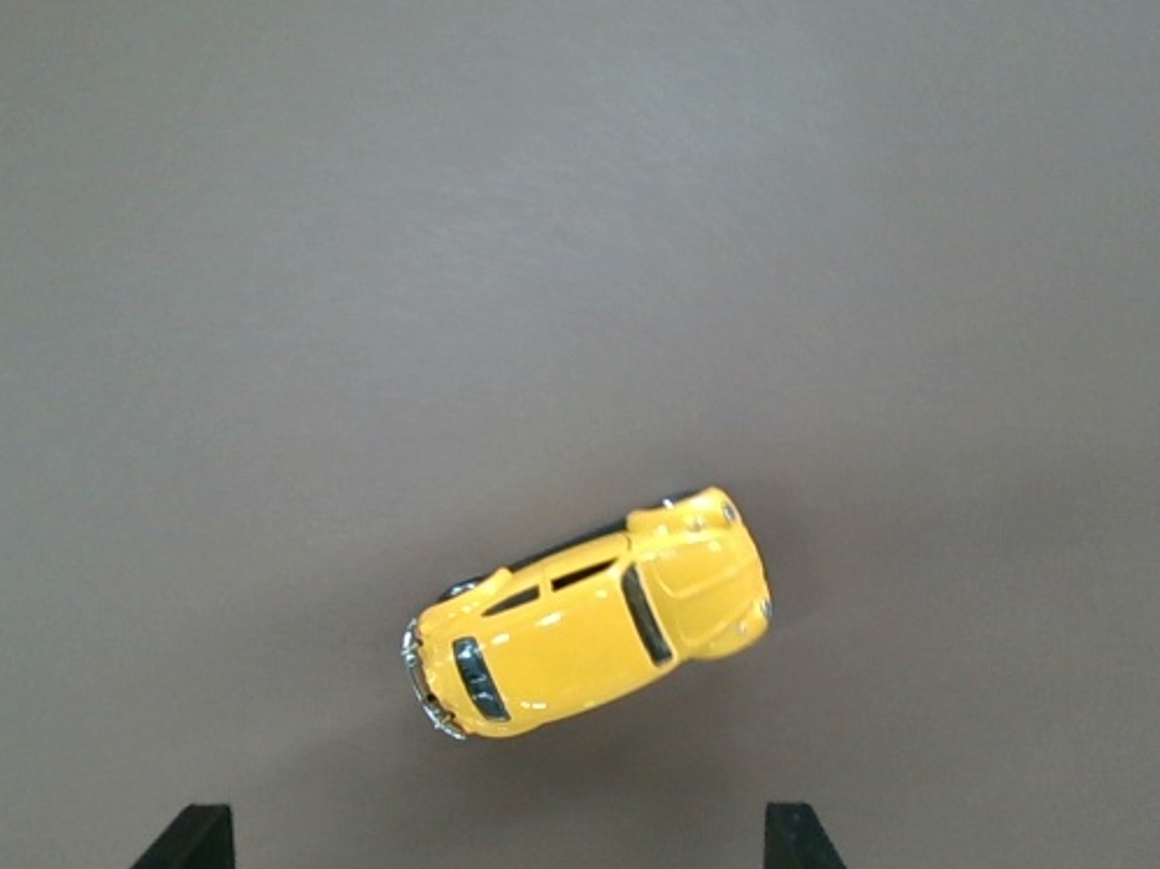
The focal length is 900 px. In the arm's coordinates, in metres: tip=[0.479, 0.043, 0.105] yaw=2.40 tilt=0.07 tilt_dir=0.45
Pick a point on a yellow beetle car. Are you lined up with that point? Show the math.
Yellow beetle car: at (575, 626)
Where the gripper would land: (528, 660)
Offset right in the image ≈ 0.013 m
Offset up in the image ≈ 0.009 m
Image right, in the arm's axes = (cos(yaw), sin(yaw)) = (cos(2.40), sin(2.40)) = (-0.737, 0.675)
Image up, in the arm's axes = (-sin(yaw), cos(yaw)) = (-0.675, -0.737)
Move = offset right * image right + offset up * image up = 0.013 * (-0.737, 0.675) + 0.009 * (-0.675, -0.737) = (-0.016, 0.002) m
New position = tip + move = (0.479, 0.043) + (-0.016, 0.002) = (0.463, 0.045) m
Length of the move = sqrt((-0.016)^2 + 0.002^2) = 0.016 m
Lined up (within 0.02 m)? 0.016 < 0.02, so yes
